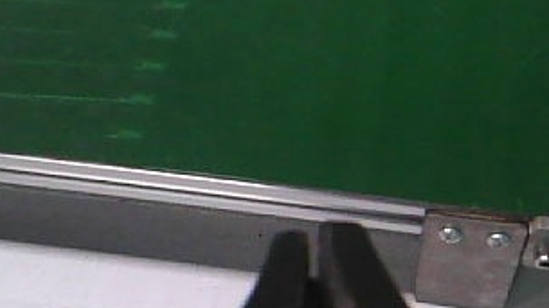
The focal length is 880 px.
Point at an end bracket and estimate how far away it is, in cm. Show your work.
Location: (472, 262)
Endpoints: (419, 252), (517, 269)
Size in the image = sqrt((517 - 419)**2 + (269 - 252)**2) = 99 px
Actual size ~ 3.3 cm
Distance = focal length * actual size / size in the image = 880 * 3.3 / 99 = 29.3 cm
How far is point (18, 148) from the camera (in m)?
0.302
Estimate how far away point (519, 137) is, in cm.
30.0
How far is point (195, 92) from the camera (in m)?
0.315
